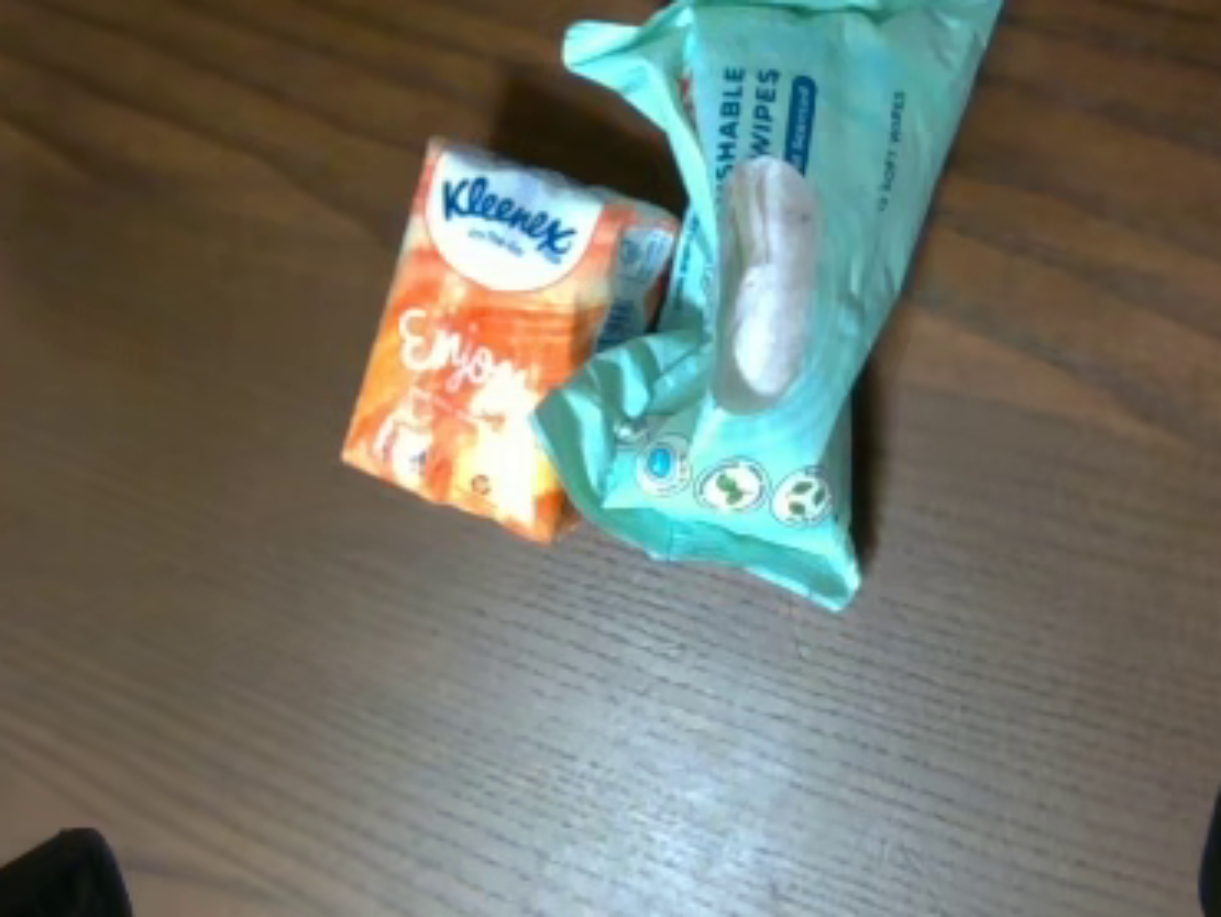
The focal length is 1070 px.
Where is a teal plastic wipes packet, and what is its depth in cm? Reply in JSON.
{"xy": [800, 70], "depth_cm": 19.2}
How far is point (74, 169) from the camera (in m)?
0.28
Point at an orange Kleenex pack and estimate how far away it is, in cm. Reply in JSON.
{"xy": [529, 272], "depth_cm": 21.2}
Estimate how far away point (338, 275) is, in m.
0.26
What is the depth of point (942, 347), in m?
0.23
